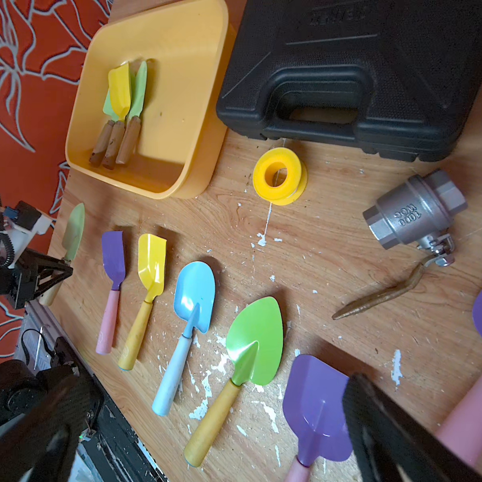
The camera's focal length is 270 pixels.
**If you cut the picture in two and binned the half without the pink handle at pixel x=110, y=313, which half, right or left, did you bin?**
right

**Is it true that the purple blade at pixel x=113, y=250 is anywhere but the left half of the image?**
no

